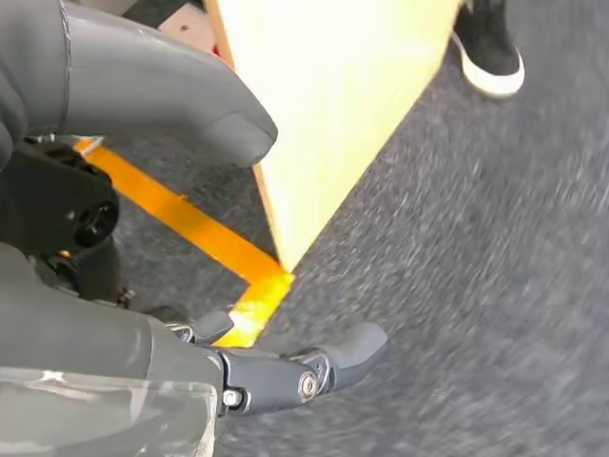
(1) How much distance lies between the surface at x=565, y=297 and the surface at x=284, y=306, point to point?
Solution: Around 0.460 m.
(2) How much distance lies between the surface at x=526, y=314 and the surface at x=497, y=343, point to point?
Solution: Around 0.071 m.
(3) How much distance lies between the surface at x=408, y=380 and the surface at x=452, y=213, point to point?
Solution: Around 0.309 m.
(4) I want to know how far the surface at x=408, y=380 is from the camera.
Solution: Around 0.648 m.
(5) What's the range from the camera to the surface at x=526, y=314?
Solution: Around 0.682 m.
